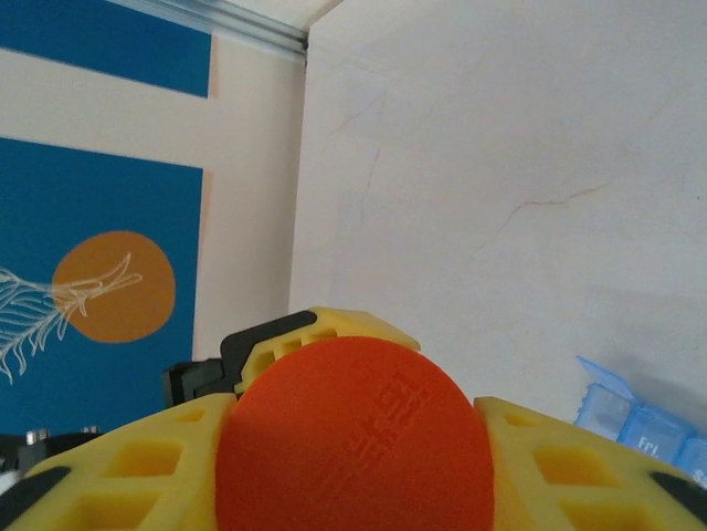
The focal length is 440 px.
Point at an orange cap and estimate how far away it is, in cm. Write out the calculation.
Pixel: (351, 436)
Edges: (222, 434), (486, 434)
Span in the image = 486 - 222 = 264 px
Actual span ≈ 4.8 cm
Distance = focal length * actual span / span in the image = 440 * 4.8 / 264 = 8.0 cm
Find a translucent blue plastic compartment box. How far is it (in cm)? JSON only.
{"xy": [612, 412], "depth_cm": 27.2}
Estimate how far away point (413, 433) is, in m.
0.08
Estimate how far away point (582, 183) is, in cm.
31.2
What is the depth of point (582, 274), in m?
0.31
